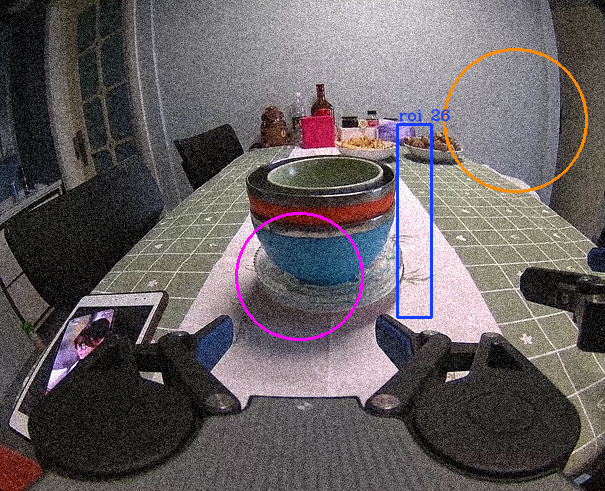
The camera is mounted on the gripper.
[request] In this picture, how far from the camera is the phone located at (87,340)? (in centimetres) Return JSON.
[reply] {"estimate_cm": 20.2}
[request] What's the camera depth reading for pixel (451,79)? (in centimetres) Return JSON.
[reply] {"estimate_cm": 100.5}
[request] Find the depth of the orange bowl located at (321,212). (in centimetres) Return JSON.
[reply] {"estimate_cm": 18.9}
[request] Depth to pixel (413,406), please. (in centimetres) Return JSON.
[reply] {"estimate_cm": 6.1}
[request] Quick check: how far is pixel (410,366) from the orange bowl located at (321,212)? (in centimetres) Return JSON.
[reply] {"estimate_cm": 13.0}
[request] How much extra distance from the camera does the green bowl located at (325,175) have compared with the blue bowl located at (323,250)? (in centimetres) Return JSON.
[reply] {"estimate_cm": 6.1}
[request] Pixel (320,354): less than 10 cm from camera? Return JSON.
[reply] {"estimate": false}
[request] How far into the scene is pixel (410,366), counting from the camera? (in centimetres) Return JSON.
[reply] {"estimate_cm": 7.6}
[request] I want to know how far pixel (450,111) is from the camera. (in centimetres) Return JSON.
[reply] {"estimate_cm": 108.6}
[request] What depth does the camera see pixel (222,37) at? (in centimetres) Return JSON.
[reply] {"estimate_cm": 97.4}
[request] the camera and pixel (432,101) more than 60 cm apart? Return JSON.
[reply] {"estimate": true}
